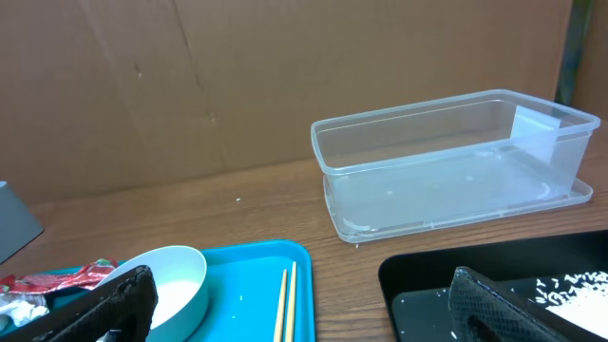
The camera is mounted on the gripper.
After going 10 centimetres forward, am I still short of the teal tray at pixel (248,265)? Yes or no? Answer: Yes.
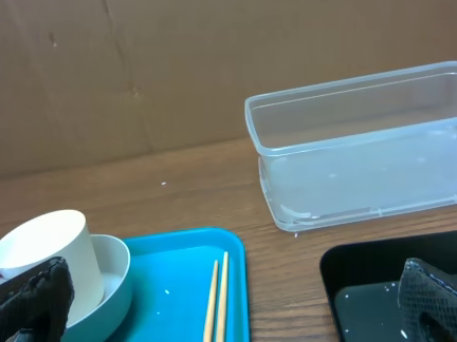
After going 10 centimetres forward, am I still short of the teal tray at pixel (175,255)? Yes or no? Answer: Yes.
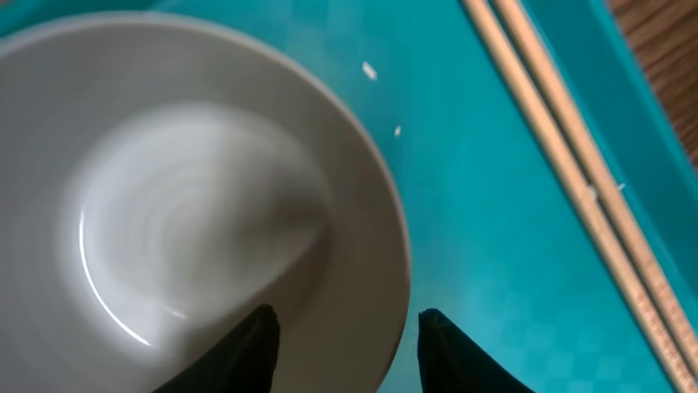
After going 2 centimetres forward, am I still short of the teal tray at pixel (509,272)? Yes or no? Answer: Yes.
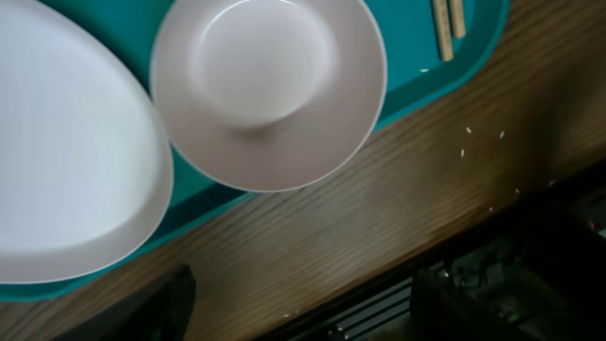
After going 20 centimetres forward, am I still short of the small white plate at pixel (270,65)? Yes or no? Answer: No.
